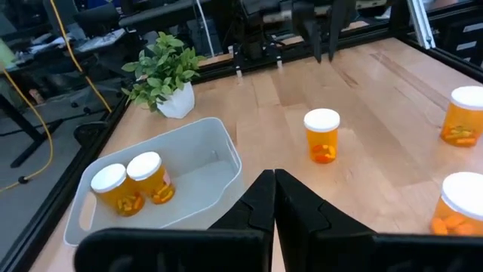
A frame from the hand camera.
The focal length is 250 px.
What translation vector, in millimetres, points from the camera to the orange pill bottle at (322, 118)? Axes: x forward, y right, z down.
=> [323, 104, -27]
